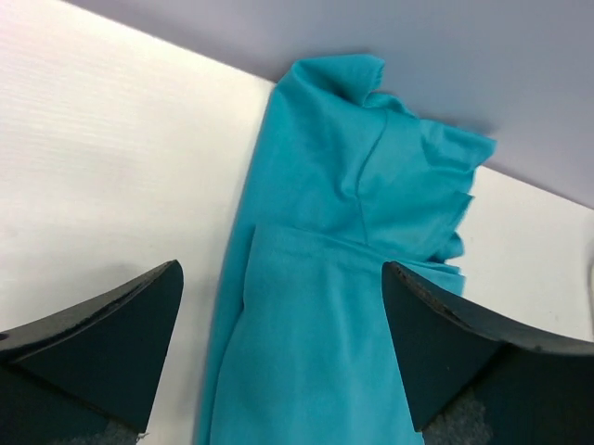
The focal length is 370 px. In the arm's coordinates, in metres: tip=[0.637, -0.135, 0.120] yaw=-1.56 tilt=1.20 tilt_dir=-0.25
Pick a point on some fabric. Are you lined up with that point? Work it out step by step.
Fabric: at (357, 184)
Where the gripper would land, going straight down: (201, 283)
Offset right in the image ~ 0.112 m
Offset up in the image ~ 0.081 m
Image right, in the arm's axes = (cos(yaw), sin(yaw)) = (cos(-1.56), sin(-1.56)) = (0.011, -1.000)
Image up, in the arm's axes = (-sin(yaw), cos(yaw)) = (1.000, 0.011)
Move = offset right * image right + offset up * image up = 0.112 * (0.011, -1.000) + 0.081 * (1.000, 0.011) = (0.082, -0.111) m
Target = tip + move = (0.637, -0.135) + (0.082, -0.111) = (0.719, -0.246) m
Length of the move = sqrt(0.082**2 + (-0.111)**2) = 0.138 m
Lined up (within 0.02 m)? 0.138 >= 0.02, so no
